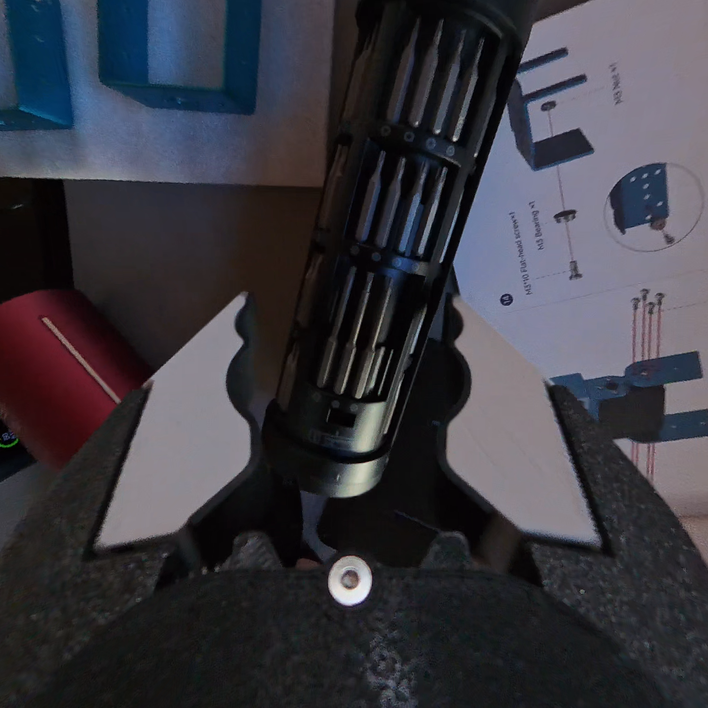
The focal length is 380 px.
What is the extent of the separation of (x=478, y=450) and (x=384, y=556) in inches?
6.43

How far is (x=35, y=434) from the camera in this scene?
0.166 metres

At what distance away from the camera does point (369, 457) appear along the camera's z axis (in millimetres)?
149

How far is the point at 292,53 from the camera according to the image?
0.154 m

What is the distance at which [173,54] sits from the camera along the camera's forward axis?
16.3 cm

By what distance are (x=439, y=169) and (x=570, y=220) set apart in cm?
7.0

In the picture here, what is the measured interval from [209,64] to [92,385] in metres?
0.150

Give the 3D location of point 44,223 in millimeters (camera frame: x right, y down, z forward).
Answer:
(-169, -72, 207)

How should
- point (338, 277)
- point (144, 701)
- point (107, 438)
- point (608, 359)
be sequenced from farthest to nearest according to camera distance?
point (608, 359) → point (338, 277) → point (107, 438) → point (144, 701)

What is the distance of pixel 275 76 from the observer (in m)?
0.158

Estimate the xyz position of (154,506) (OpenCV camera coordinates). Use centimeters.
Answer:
(-3.3, 2.5, 6.6)

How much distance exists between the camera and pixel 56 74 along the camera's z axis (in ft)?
0.562

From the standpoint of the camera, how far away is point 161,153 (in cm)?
17.9

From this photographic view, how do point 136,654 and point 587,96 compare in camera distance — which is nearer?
point 136,654

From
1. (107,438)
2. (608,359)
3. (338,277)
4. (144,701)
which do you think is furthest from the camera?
(608,359)

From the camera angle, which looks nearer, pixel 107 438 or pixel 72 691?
pixel 72 691

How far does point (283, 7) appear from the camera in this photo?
150mm

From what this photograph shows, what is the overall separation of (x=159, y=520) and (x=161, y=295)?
6.52 inches

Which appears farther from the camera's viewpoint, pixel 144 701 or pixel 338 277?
pixel 338 277

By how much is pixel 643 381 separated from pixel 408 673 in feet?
0.531

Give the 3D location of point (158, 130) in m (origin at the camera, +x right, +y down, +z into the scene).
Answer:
(-0.093, -0.106, 0.176)

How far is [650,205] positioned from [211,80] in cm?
19.0

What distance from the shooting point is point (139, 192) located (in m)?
0.189
